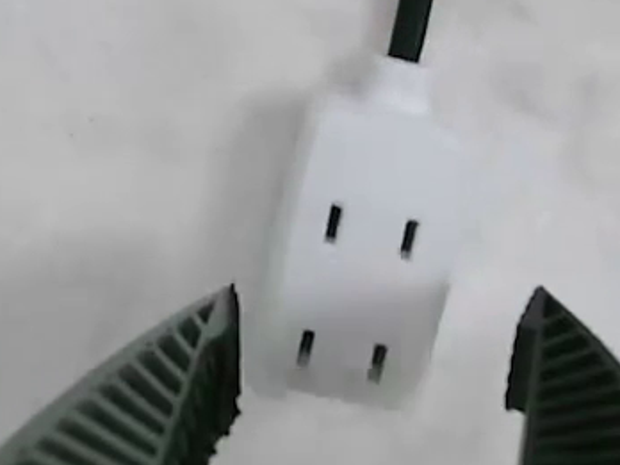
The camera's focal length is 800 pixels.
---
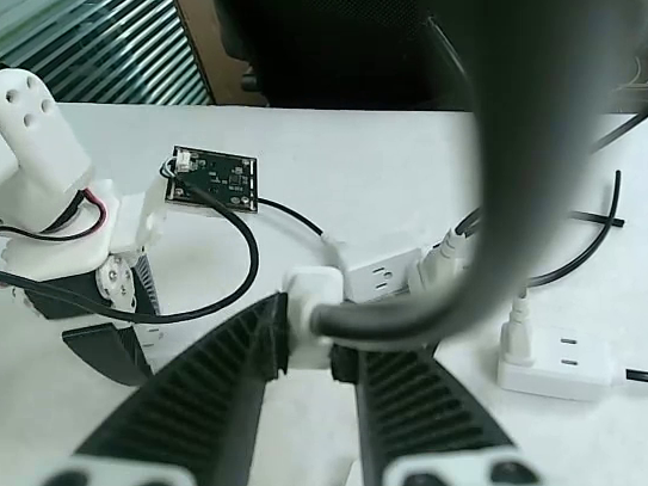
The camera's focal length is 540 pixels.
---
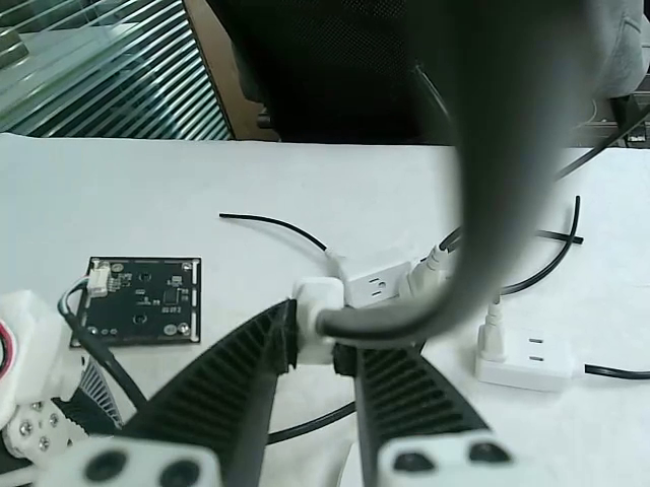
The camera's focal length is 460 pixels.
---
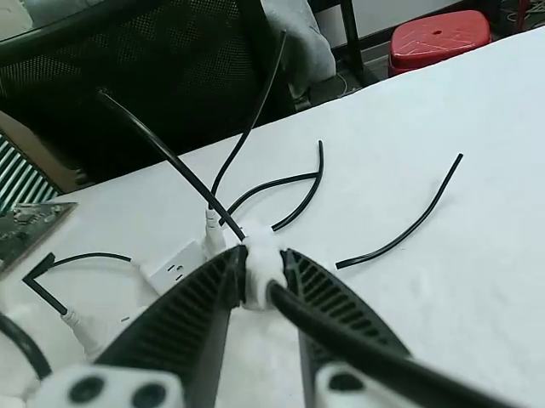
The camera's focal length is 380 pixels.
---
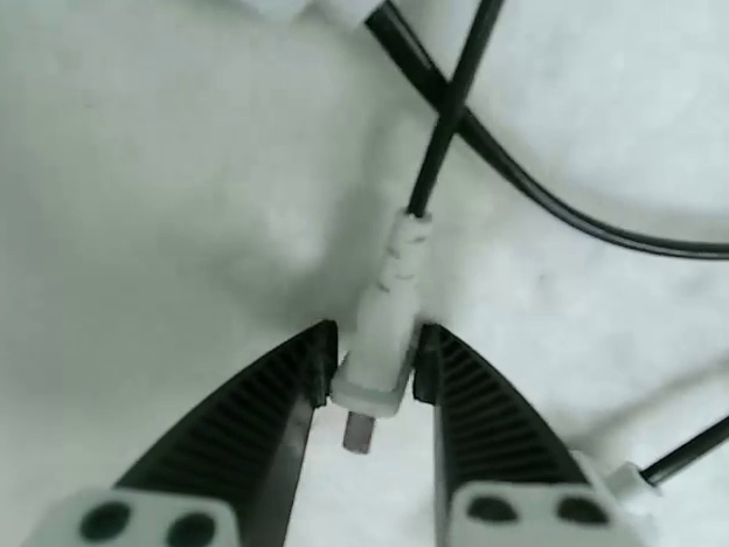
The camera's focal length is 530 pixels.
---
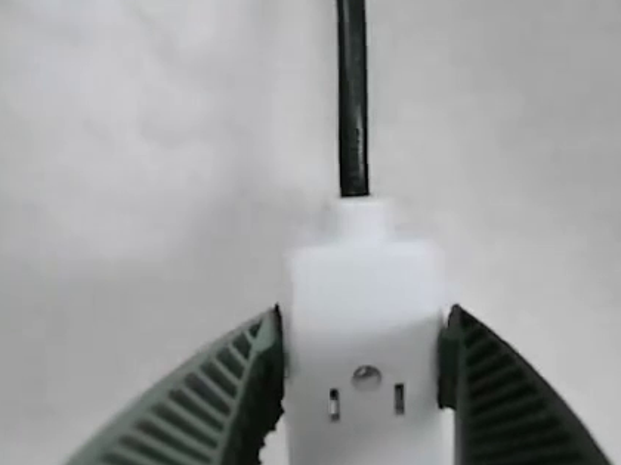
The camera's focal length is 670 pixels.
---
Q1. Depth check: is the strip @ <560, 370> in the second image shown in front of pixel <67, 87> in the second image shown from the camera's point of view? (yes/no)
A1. yes

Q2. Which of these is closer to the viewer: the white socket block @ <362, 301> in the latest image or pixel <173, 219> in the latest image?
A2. the white socket block @ <362, 301> in the latest image

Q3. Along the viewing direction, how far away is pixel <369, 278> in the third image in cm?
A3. 30.4 cm

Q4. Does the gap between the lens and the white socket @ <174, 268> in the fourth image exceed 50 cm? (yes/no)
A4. no

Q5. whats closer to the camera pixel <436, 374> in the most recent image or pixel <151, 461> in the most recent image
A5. pixel <151, 461> in the most recent image

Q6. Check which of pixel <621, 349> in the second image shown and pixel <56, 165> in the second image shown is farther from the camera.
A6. pixel <621, 349> in the second image shown

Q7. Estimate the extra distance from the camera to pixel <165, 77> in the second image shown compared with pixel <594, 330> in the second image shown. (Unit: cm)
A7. 78.8 cm

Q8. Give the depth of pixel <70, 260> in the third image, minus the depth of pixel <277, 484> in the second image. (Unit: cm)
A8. 15.0 cm

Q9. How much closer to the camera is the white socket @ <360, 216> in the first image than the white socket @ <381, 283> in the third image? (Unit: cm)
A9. 17.4 cm

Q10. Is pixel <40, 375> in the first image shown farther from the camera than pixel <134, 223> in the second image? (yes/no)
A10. no

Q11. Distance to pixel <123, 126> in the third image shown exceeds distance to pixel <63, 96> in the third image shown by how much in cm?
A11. 12.4 cm

